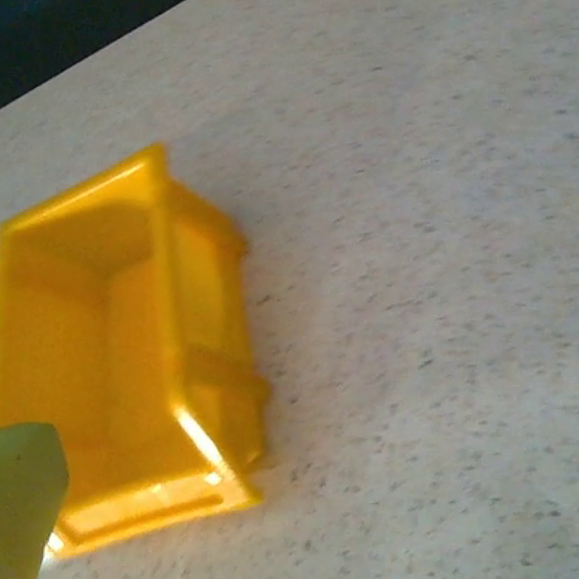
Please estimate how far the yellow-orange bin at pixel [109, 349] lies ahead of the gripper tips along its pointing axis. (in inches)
8.9 inches.
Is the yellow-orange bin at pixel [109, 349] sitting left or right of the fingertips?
Left.
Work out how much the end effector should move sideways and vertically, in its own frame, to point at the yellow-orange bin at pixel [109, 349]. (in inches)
Left 5.8 inches, down 6.0 inches.
